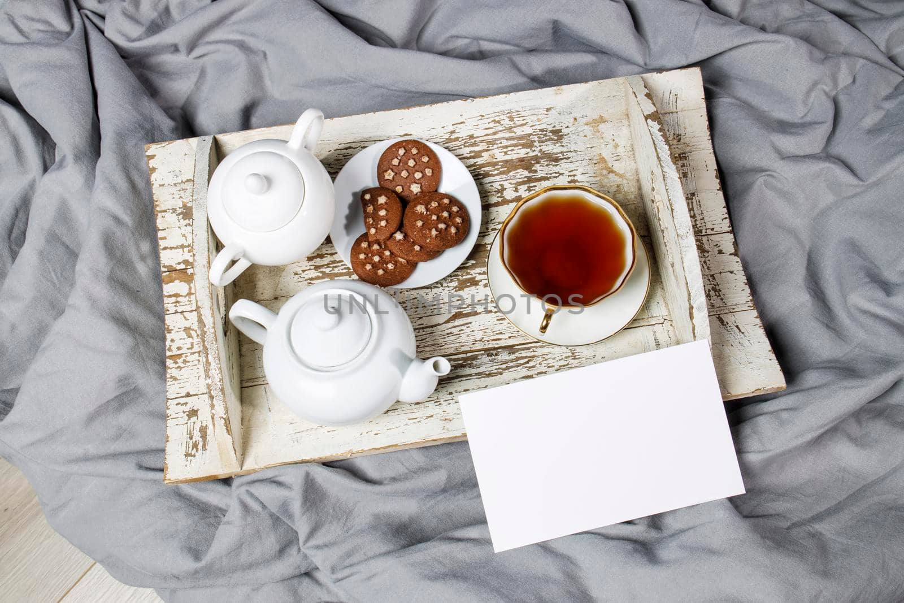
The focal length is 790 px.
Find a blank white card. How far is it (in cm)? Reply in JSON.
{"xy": [600, 444], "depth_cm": 66.1}
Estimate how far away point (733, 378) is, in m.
0.68
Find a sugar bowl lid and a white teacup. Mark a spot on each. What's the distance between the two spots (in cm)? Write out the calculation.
Sugar bowl lid: pixel (262, 191), depth ≈ 60.6 cm
White teacup: pixel (564, 250), depth ≈ 67.4 cm
Difference across the image ≈ 24.6 cm
Depth difference = 67.4 - 60.6 = 6.8 cm
Distance = √(difference across the image² + depth difference²) = √(24.6² + 6.8²) = 25.5 cm
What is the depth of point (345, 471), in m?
0.78
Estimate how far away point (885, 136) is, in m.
0.81
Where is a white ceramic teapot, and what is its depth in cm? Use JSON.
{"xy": [339, 352], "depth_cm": 58.7}
